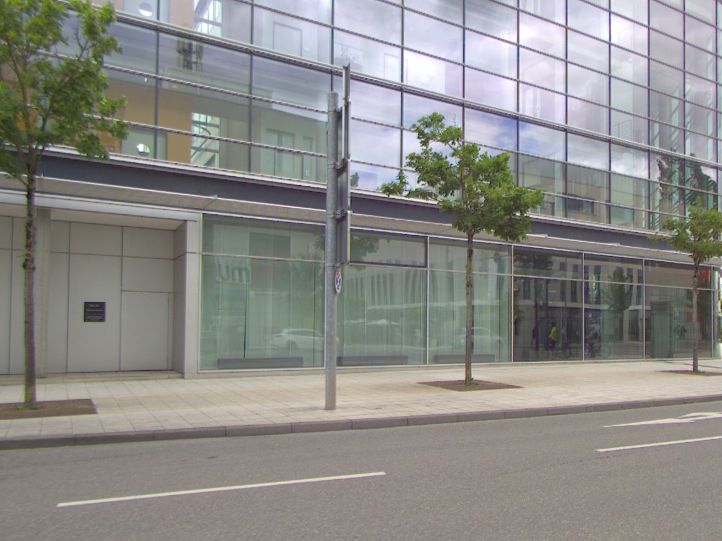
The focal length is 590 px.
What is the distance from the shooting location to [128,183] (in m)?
13.5

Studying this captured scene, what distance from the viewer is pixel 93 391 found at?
11826 millimetres

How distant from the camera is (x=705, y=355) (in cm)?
2454

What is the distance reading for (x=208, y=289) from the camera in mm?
16135

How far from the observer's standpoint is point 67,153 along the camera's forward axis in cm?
1447

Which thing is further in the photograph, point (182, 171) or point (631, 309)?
point (631, 309)

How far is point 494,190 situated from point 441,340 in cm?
684

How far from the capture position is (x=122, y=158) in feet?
49.5

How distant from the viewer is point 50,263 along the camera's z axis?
52.0 feet

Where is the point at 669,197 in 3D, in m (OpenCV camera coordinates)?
(34.08, -7.75, 63.72)

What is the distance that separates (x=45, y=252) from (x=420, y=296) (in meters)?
10.8

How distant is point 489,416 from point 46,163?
1153 centimetres

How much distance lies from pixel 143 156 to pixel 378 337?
835cm

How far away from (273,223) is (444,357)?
271 inches

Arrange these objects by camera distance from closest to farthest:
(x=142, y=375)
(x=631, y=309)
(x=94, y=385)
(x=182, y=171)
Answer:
(x=94, y=385) → (x=142, y=375) → (x=182, y=171) → (x=631, y=309)

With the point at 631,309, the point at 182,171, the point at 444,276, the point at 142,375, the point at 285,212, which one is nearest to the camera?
the point at 142,375

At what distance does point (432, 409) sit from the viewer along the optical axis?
10.1 m

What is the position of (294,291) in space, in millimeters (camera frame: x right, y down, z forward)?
(-1944, 619, 17409)

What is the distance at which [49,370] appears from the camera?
14140mm

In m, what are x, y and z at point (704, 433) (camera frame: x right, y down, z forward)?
(4.85, 2.21, 7.92)

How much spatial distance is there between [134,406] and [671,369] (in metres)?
15.7

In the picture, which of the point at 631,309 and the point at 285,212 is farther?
the point at 631,309

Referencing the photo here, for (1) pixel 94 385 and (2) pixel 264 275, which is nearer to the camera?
(1) pixel 94 385
